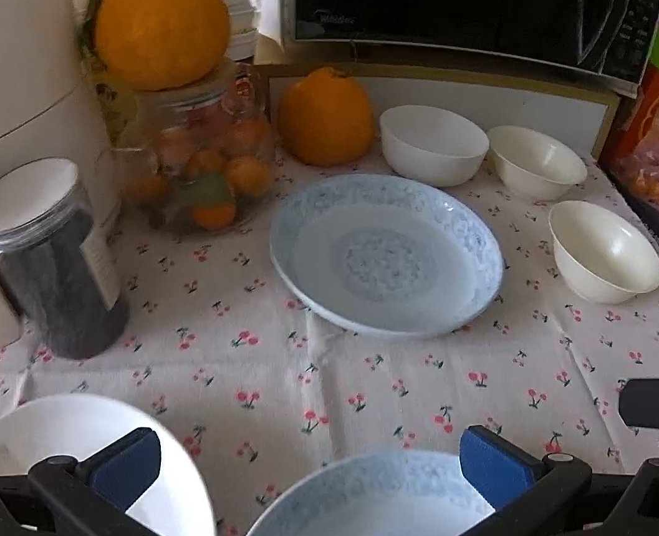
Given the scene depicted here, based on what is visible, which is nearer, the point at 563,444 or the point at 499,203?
the point at 563,444

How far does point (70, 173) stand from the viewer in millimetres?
235

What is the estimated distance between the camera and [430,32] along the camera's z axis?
1.403 ft

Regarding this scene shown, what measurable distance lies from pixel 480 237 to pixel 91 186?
30.4 centimetres

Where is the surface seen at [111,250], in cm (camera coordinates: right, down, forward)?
(-18.2, -1.8, 36.2)

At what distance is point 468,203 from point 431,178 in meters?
0.044

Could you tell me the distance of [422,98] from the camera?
523 mm

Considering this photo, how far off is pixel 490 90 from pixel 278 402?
0.460m

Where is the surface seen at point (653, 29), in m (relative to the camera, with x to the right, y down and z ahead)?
(0.403, -0.313, 0.417)

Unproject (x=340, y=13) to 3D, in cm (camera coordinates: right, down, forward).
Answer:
(1.2, -24.8, 40.2)

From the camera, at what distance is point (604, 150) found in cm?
74.0

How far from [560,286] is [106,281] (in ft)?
1.158

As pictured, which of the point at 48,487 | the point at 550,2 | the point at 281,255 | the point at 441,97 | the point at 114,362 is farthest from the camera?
the point at 441,97

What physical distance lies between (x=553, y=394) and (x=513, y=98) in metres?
0.400

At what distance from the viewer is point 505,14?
42.0 centimetres

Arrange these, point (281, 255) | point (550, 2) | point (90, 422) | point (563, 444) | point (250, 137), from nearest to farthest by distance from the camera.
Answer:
point (90, 422) → point (563, 444) → point (281, 255) → point (250, 137) → point (550, 2)

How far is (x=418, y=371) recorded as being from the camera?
0.293 meters

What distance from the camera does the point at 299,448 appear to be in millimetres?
248

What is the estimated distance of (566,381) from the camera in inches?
11.52

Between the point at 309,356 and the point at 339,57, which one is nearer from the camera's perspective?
the point at 309,356

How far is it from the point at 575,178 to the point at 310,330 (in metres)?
0.333

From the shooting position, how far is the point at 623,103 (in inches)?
25.80

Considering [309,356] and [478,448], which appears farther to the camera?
[309,356]
